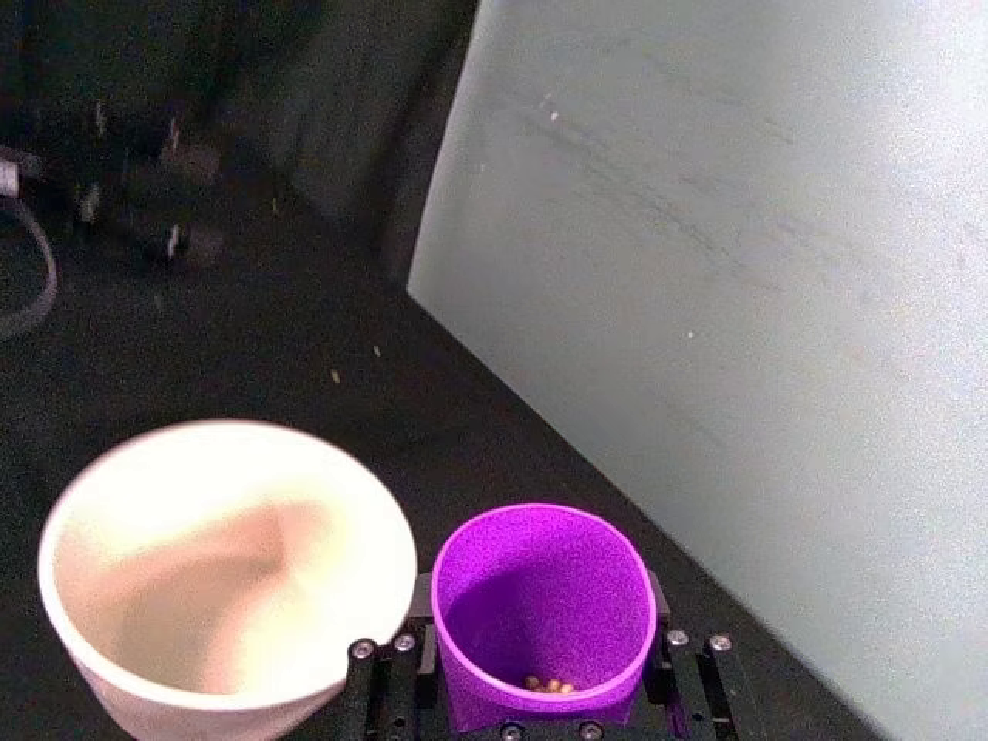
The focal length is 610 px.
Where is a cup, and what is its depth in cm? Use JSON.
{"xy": [541, 595], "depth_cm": 16.5}
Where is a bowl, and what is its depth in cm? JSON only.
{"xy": [148, 692], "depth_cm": 17.7}
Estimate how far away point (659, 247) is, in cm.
74.4
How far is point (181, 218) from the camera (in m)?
0.572
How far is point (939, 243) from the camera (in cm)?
56.1
